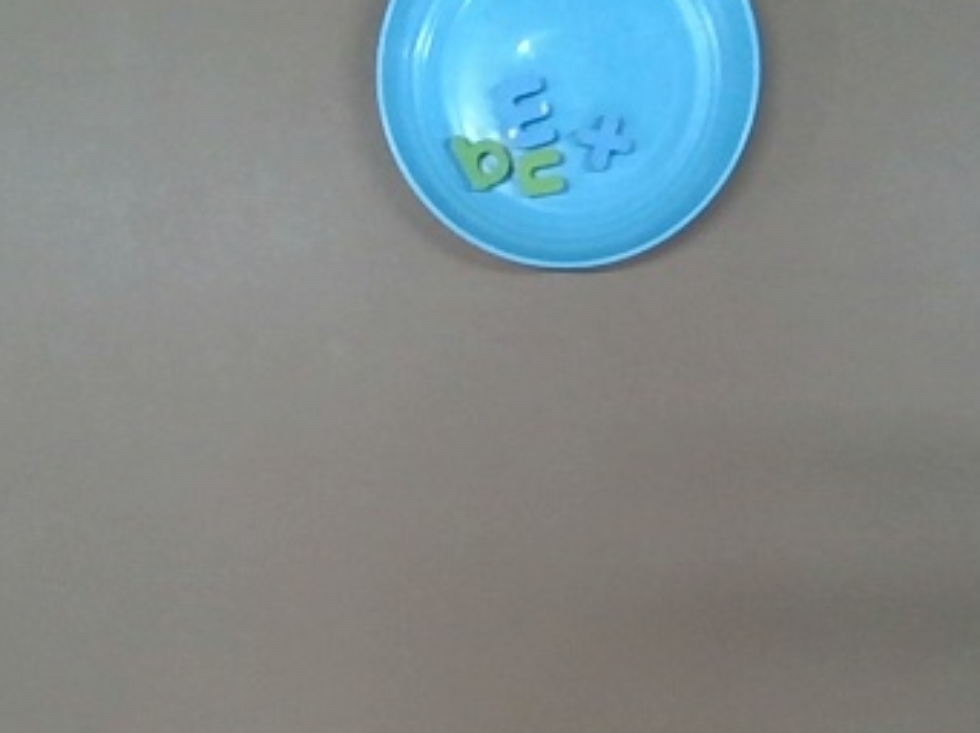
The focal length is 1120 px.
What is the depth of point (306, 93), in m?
0.609
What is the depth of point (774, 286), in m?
0.618
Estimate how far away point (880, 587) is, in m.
0.644
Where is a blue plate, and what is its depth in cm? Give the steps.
Pixel: (567, 41)
Edges: (377, 68), (757, 68)
Apparent size = 757 − 377 = 380 px
Real size ≈ 19.9 cm
Distance from the camera = focal length × real size ÷ apparent size = 1120 × 19.9 ÷ 380 = 58.7 cm
